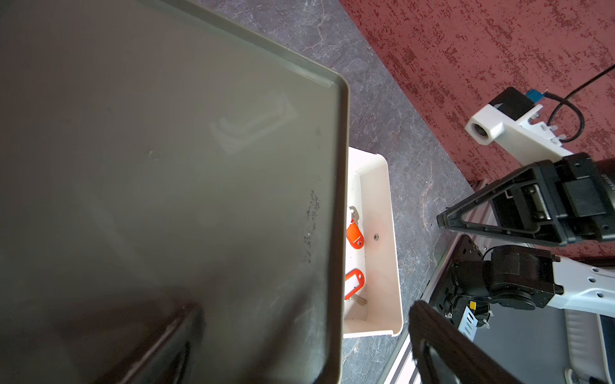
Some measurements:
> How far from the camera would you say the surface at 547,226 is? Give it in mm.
The depth is 180 mm.
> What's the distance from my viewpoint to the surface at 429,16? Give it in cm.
52.0 cm or so.
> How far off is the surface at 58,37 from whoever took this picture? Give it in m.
It's roughly 0.106 m from the lens.
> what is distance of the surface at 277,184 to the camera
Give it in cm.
13.1 cm from the camera.
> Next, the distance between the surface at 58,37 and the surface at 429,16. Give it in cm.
It comes to 67.3 cm.
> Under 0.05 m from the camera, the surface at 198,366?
no
